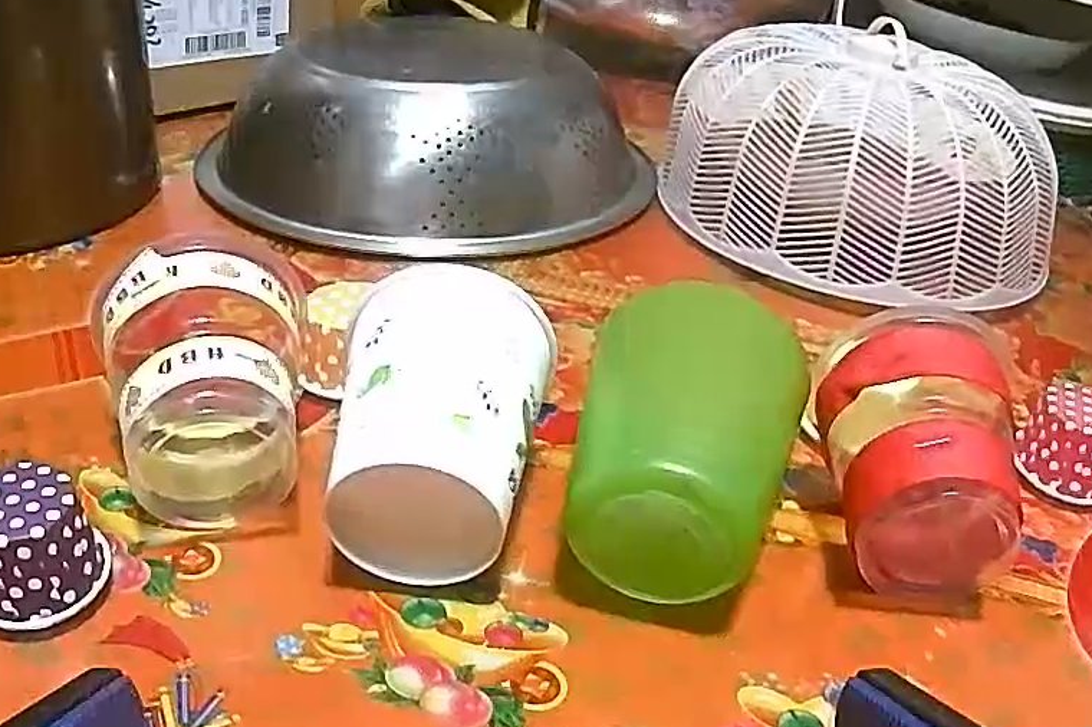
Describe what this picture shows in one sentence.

Several cups lie on a table with a bright orange patterned covering, with small polka-dot baking cups around them and an upturned metal colander and a white slatted food cover behind.

To pick up the green cup @ [683, 444], how wide is it across? No need to be exact. Tell me briefly.

For the green cup @ [683, 444], the width is 6 centimeters.

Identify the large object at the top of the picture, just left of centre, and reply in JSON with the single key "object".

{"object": "upturned metal colander"}

Please report the distance between the lens and the green cup @ [683, 444]. No need to be exact. Use a full sentence.

The distance between the lens and the green cup @ [683, 444] is 29 centimeters.

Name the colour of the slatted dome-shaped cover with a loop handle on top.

White

how far the white paper cup @ [438, 444] from the upturned steel colander @ [431, 135]
No need to be exact. Use a full sentence.

Measured in 3D, the distance from the white paper cup @ [438, 444] to the upturned steel colander @ [431, 135] is 26 centimeters.

The white paper cup @ [438, 444] and the upturned steel colander @ [431, 135]: which of them is farther from the lens? Use a full sentence.

For the white paper cup @ [438, 444] versus the upturned steel colander @ [431, 135], the deeper object is the upturned steel colander.

